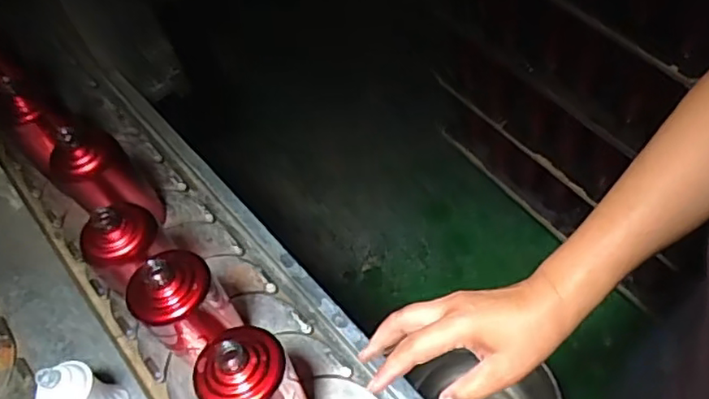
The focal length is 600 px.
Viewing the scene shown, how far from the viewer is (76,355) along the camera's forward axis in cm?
77.2

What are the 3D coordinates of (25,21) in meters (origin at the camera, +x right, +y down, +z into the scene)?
(-0.512, -0.279, 0.988)

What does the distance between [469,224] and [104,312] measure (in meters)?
1.092

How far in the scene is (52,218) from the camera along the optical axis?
3.050 ft

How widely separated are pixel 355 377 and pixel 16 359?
43.8 centimetres

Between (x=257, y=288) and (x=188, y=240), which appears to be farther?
(x=188, y=240)

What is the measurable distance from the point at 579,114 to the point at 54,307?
1.005m

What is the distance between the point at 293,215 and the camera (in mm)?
1911

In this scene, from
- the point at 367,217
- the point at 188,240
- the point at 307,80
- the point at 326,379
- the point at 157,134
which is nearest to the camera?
the point at 326,379

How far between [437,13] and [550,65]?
33.1 cm

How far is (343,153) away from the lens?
72.71 inches

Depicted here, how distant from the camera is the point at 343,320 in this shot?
0.738 metres

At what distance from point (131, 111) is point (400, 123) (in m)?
0.920

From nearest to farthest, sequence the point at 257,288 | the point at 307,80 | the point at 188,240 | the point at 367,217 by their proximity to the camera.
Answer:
the point at 257,288 → the point at 188,240 → the point at 307,80 → the point at 367,217

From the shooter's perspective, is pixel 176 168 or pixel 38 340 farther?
pixel 176 168

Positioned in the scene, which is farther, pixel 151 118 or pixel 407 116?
pixel 407 116

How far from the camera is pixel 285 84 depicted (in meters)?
1.693

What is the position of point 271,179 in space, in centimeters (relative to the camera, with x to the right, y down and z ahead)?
(-24.7, -6.2, 185.4)

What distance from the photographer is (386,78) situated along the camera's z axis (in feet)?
5.475

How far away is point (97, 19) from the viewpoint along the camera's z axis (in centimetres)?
138.4

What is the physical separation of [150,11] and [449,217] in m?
0.925

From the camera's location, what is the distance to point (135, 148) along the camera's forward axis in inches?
39.01

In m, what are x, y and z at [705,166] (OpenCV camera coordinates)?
(0.246, -0.023, 0.398)
